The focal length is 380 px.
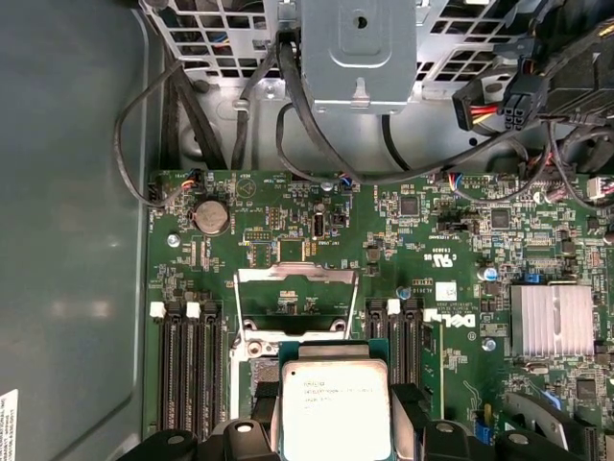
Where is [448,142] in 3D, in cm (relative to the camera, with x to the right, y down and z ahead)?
(9.6, -6.3, 25.6)

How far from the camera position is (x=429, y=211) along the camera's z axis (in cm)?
23.9

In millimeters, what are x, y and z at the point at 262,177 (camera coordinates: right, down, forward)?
(-28, -37, 238)

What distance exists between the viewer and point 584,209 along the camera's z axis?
0.241 m

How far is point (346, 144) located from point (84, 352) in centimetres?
18.9

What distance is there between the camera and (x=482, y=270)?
0.760 feet

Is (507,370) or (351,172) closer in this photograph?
(351,172)

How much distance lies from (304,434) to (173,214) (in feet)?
0.499

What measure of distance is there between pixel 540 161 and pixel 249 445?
0.766ft

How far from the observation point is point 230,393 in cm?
22.7

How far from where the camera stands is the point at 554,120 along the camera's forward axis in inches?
8.58

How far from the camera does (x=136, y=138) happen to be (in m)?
0.222

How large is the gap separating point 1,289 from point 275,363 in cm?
14.5

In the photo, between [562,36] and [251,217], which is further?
[251,217]

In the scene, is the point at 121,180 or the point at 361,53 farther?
the point at 121,180

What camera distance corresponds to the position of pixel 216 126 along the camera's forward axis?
257 mm

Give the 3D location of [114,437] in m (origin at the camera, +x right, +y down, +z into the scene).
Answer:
(-0.100, 0.105, 0.196)

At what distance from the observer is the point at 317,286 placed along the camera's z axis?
23.4 cm

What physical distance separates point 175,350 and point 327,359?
0.389 ft

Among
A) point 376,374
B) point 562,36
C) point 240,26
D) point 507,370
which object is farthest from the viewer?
point 507,370

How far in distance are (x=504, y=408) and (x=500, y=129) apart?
16.9 centimetres

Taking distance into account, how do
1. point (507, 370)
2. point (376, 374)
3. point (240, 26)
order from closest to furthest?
point (376, 374), point (240, 26), point (507, 370)

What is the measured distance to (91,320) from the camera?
0.577ft
